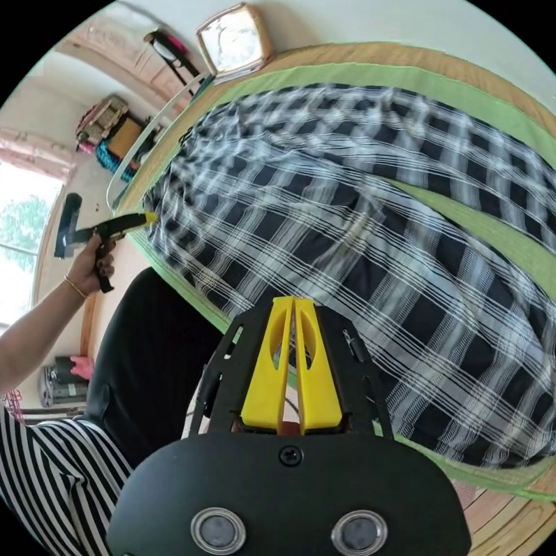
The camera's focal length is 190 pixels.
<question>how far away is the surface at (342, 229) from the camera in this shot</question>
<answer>Roughly 221 millimetres.</answer>
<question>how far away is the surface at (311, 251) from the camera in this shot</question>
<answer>Roughly 229 millimetres.</answer>
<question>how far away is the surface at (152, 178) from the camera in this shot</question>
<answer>Roughly 511 millimetres.</answer>
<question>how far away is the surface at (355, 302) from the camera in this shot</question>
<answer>Roughly 194 millimetres.</answer>
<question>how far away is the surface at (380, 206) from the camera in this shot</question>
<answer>Roughly 211 millimetres.</answer>
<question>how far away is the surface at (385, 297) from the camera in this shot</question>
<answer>Roughly 183 millimetres.</answer>
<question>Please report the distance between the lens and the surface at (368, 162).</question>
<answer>Roughly 231 millimetres.</answer>
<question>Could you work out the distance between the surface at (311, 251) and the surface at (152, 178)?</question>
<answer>Roughly 594 millimetres.</answer>
